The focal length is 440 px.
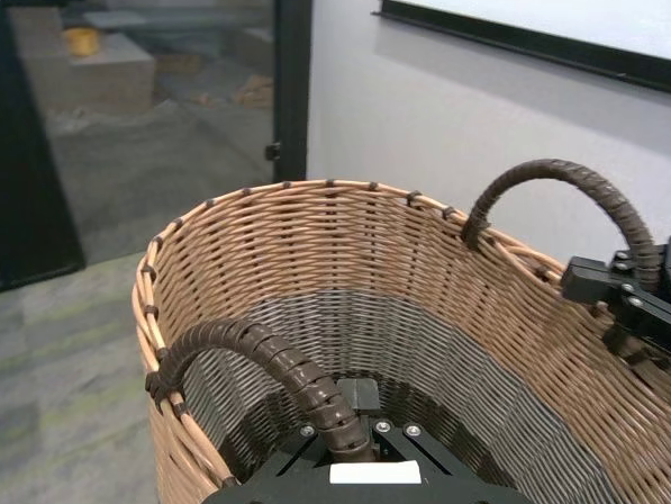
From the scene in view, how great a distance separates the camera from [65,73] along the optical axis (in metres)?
1.418

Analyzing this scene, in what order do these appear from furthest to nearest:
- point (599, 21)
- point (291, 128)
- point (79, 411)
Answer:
point (291, 128) > point (79, 411) > point (599, 21)

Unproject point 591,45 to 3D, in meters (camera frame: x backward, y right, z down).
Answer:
(-0.974, 0.562, -0.453)

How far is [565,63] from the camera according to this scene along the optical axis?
1.025 m

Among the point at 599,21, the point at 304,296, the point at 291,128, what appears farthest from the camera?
the point at 291,128

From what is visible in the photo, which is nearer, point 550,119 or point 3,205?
point 550,119

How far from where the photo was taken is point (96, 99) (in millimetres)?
1512

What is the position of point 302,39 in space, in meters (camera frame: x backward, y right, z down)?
(-1.794, -0.133, -0.861)

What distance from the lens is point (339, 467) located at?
0.110 metres

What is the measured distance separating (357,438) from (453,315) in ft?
0.852

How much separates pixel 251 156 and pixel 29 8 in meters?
0.935

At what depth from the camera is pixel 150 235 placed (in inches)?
75.33

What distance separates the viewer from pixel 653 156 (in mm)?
949

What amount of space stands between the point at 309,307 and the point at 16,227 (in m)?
1.607

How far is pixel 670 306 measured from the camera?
213mm

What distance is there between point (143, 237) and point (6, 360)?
0.692m

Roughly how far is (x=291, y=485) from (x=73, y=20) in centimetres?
168.1

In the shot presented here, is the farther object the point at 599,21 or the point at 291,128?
the point at 291,128

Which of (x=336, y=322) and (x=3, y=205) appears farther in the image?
(x=3, y=205)

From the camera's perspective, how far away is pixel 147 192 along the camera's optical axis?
1.805 meters

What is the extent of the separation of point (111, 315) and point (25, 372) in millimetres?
318

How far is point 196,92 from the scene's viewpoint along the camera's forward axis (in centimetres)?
171.0

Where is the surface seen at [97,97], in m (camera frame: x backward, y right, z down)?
(-1.512, -0.827, -0.536)
